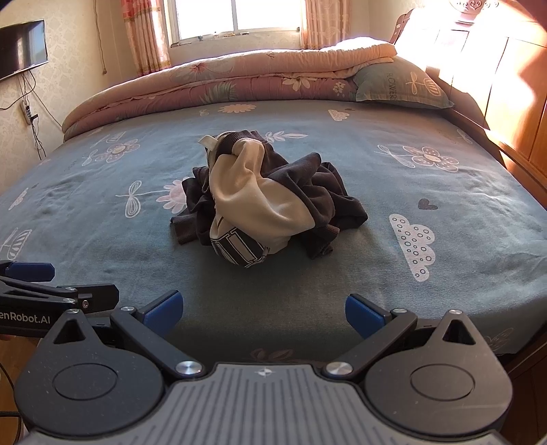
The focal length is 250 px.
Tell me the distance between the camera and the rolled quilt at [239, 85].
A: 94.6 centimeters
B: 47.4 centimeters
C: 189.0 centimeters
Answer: A
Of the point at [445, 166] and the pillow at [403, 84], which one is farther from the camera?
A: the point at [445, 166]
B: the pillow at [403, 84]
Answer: B
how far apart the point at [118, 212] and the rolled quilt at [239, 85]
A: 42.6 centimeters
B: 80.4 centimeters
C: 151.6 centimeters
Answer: B
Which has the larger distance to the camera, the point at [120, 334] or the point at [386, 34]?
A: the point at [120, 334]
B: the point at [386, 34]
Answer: B
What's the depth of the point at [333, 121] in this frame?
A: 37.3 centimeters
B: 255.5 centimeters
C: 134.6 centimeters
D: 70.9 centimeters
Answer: D
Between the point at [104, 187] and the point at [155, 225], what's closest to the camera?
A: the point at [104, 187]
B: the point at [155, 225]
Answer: B
